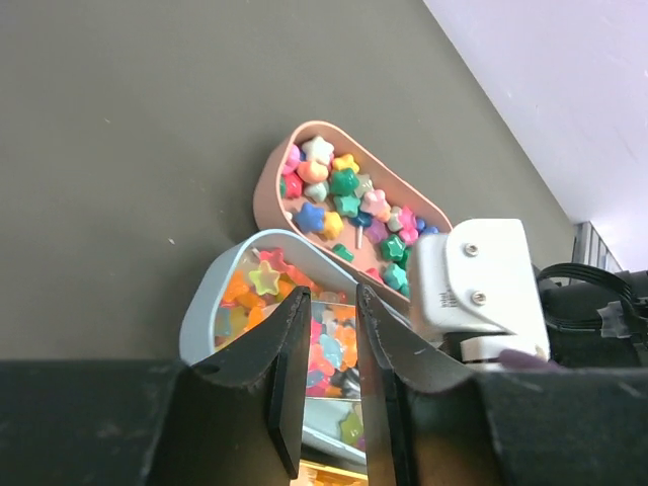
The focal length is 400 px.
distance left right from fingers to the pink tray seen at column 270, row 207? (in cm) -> Just about 4.0 cm left.
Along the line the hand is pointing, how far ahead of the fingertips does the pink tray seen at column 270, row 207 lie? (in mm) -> About 104 mm along the axis.
